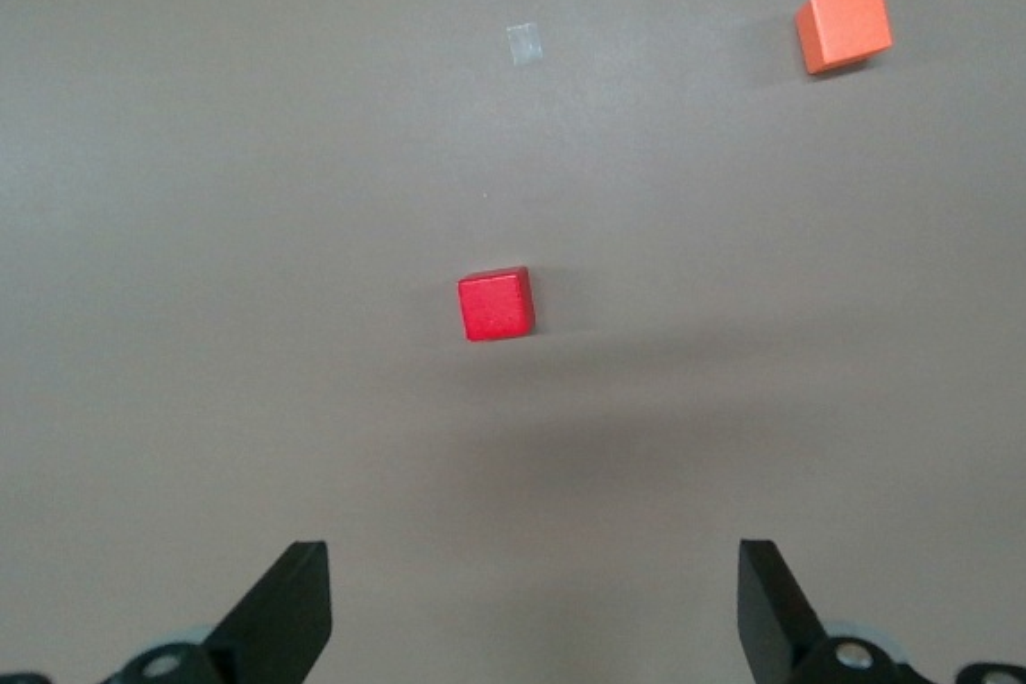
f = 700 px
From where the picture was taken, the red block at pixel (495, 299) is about 54.3 cm away.
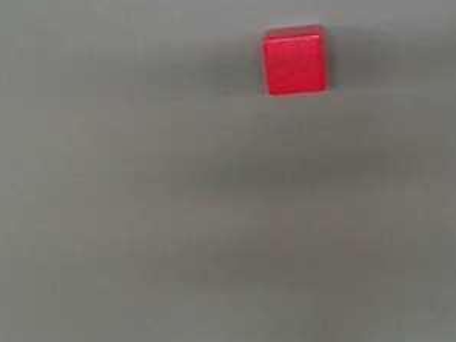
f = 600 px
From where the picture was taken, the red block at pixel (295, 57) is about 49.5 cm away.
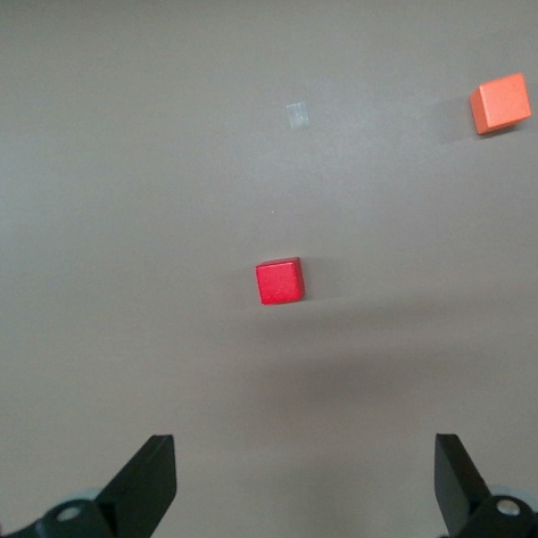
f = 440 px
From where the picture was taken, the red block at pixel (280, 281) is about 54.4 cm away.
